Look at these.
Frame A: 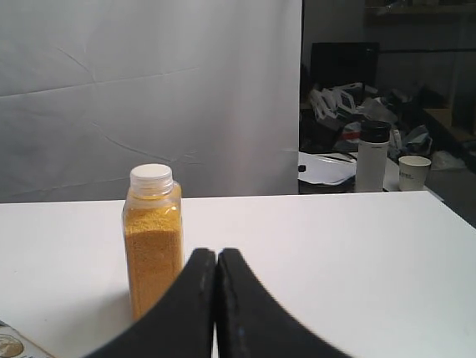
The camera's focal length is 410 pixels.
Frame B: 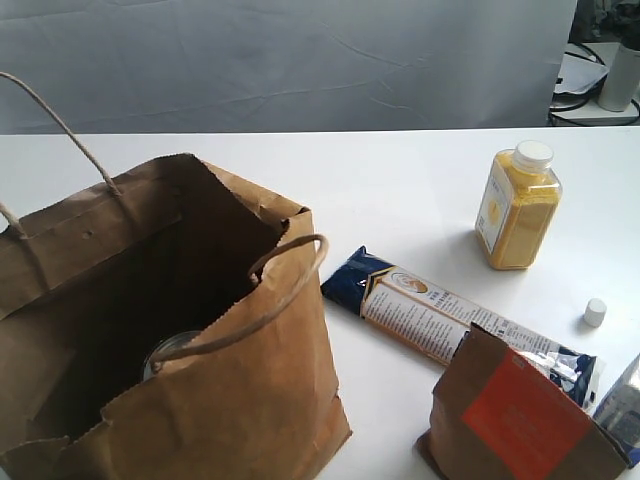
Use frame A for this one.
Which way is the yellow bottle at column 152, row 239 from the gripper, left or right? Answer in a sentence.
Relative to the end effector, the yellow bottle at column 152, row 239 falls on the left.
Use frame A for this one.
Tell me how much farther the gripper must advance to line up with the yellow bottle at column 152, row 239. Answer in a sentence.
The yellow bottle at column 152, row 239 lies ahead of the gripper tips, along the gripper axis, by 0.23 m.
